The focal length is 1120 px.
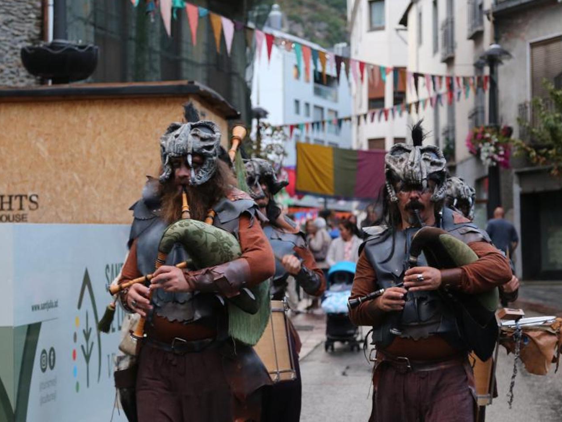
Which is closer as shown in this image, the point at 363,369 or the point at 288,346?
the point at 288,346

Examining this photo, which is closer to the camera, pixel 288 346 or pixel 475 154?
pixel 288 346

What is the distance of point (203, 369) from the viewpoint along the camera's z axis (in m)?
4.86

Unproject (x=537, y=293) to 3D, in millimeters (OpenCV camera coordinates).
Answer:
(5681, 1823, 24940)

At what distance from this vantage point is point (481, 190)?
117 feet

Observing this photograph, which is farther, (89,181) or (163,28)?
(163,28)

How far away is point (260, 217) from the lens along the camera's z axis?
5.93m

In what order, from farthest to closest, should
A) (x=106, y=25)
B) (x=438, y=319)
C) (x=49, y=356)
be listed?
(x=106, y=25) > (x=49, y=356) > (x=438, y=319)

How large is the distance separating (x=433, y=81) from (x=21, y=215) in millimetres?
14111

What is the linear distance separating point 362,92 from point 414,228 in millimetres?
57275

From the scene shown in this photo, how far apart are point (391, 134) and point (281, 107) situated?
17351mm

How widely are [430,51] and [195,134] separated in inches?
1469

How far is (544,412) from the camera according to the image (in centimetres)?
945

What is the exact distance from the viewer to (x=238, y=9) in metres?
29.8

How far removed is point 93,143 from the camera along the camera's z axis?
33.0ft

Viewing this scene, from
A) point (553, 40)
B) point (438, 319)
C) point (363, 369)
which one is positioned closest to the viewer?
point (438, 319)

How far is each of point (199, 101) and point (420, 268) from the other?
5468mm

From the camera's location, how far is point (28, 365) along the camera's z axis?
18.8ft

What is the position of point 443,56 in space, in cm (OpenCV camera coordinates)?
(546, -518, 3788)

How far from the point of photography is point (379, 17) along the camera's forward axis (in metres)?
59.7

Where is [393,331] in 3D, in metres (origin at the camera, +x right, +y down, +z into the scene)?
(0.50, 0.53, 5.00)

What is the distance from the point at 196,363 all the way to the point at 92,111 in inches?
219

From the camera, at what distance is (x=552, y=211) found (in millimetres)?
30903
